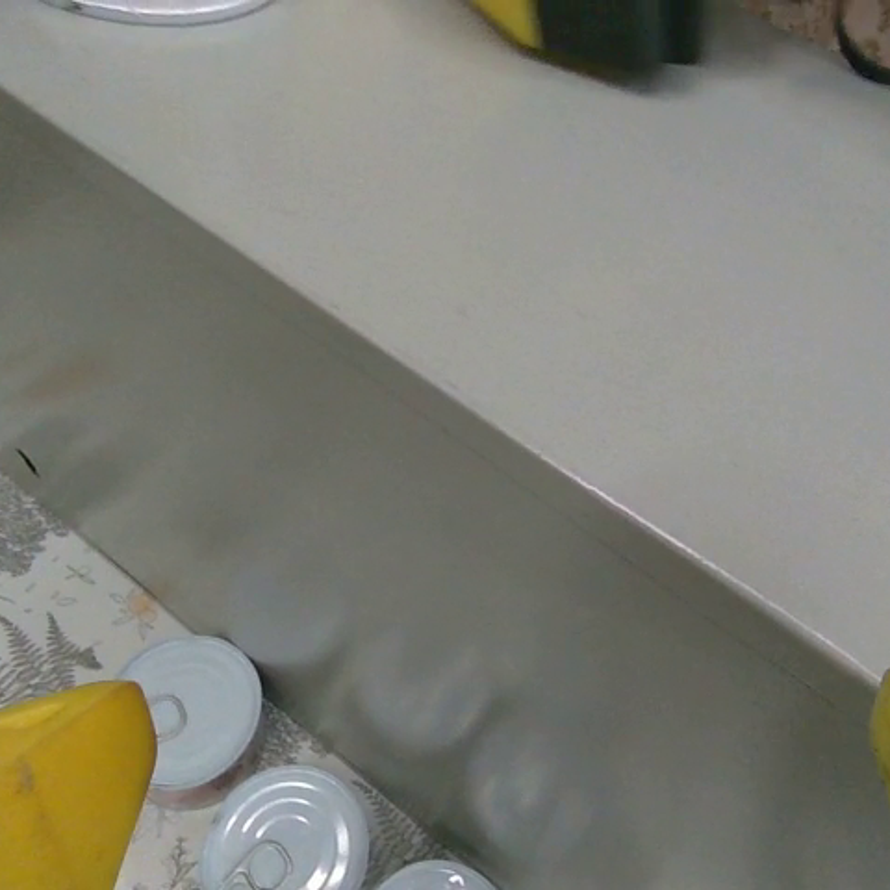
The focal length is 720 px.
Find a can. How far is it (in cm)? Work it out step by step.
Position in the image: (292, 829)
Endpoints: (212, 827), (368, 827)
Size in the image = 368 - 212 = 156 px
Real size ≈ 7.1 cm
Distance from the camera = focal length · real size / size in the image = 720 · 7.1 / 156 = 32.8 cm
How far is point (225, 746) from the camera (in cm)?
34.8
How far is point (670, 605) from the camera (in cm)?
12.8
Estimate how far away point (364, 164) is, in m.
0.16
